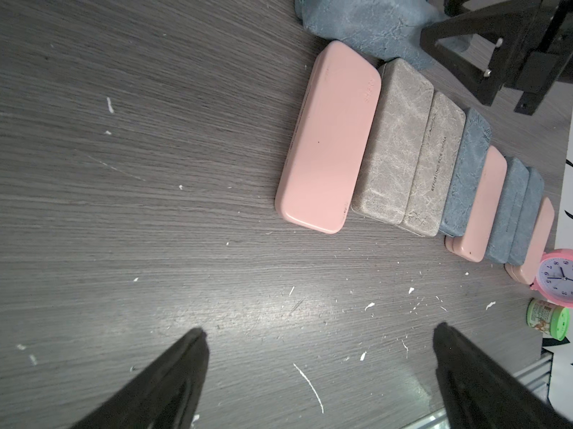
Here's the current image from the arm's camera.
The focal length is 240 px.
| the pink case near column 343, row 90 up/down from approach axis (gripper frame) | 0.078 metres up |
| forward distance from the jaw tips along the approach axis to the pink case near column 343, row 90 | 0.178 metres |
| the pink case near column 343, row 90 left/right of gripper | Right |
